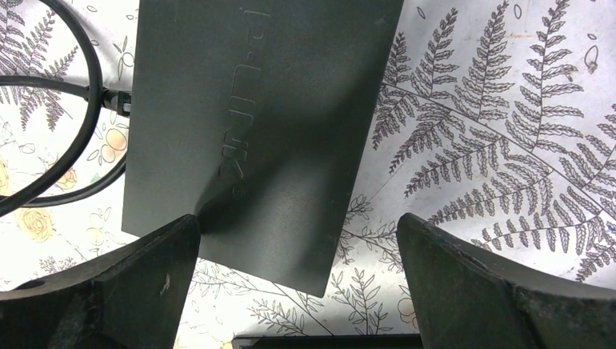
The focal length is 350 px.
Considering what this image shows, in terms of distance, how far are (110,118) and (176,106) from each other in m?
0.060

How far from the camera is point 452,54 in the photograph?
139 millimetres

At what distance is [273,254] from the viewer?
0.148 meters

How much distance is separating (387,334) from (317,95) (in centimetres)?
12.2

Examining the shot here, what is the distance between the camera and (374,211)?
0.523 ft

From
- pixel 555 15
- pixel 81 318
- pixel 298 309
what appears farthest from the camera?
pixel 298 309

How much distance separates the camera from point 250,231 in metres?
0.148

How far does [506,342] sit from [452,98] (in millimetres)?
99

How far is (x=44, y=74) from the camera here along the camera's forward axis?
0.179 metres

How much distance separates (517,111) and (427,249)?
0.070 meters

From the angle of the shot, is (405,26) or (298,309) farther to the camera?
(298,309)

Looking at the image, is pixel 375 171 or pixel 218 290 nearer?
pixel 375 171

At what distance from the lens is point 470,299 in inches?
3.41

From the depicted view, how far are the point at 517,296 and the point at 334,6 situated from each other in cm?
10.4

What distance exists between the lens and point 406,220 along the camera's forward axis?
5.44 inches

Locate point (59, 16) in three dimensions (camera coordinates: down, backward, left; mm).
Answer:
(-79, -170, 125)

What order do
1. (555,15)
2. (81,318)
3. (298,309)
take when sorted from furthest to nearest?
(298,309) > (555,15) > (81,318)

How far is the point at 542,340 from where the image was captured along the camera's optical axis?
0.061 metres

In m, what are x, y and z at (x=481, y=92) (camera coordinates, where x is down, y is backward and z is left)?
(-0.033, -0.140, -0.069)

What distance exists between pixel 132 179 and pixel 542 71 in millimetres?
175

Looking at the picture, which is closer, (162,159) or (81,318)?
(81,318)

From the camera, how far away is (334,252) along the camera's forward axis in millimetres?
144

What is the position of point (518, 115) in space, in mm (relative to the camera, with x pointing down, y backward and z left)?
(-23, -139, -84)
